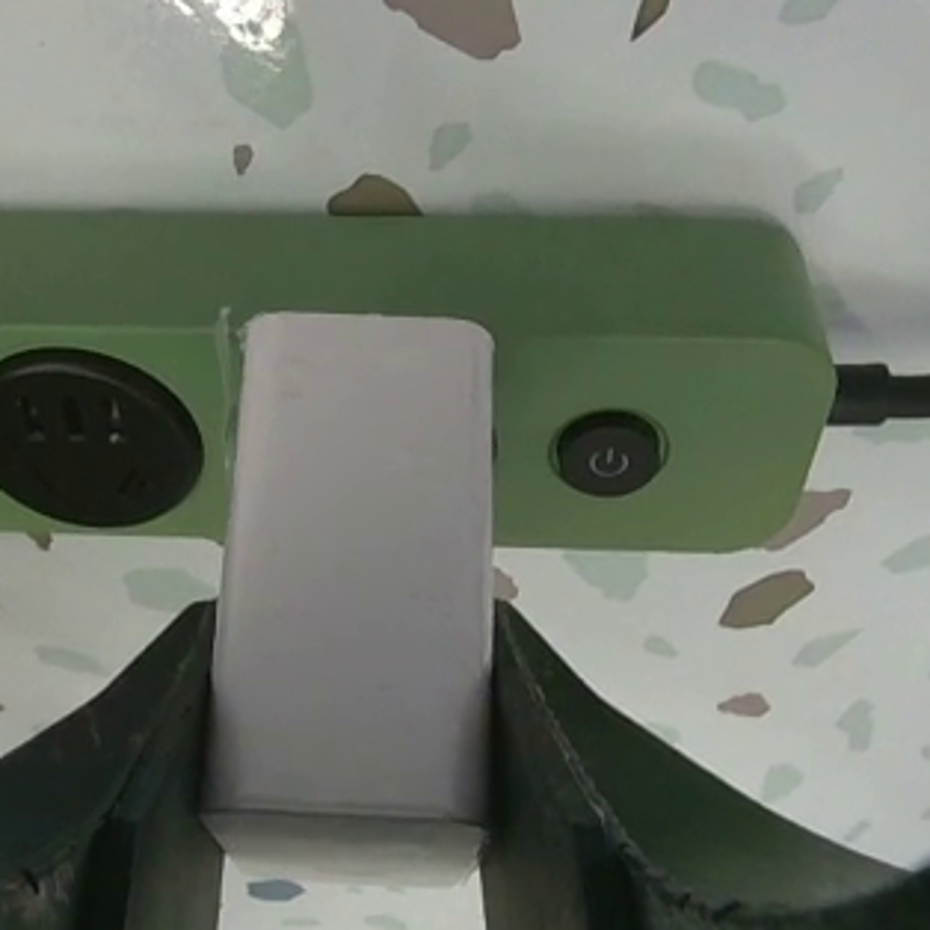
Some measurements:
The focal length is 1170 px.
[request] A point one quarter of the way from the green power strip toward the white charger block at pixel x=350, y=700 lies on which side of the green power strip, right or left?
[reply] Left
[request] Moving the green power strip only sideways to close the gap with the white charger block at pixel x=350, y=700, does it go right or left?
[reply] Left
[request] If a gradient fades the image to black at its top edge, which of the green power strip or the white charger block at pixel x=350, y=700 would be dimmed more?
[reply] The green power strip
[request] If the photo is trimmed a little at a time from the top, which of the green power strip or the white charger block at pixel x=350, y=700 gets cut off first?
[reply] The green power strip
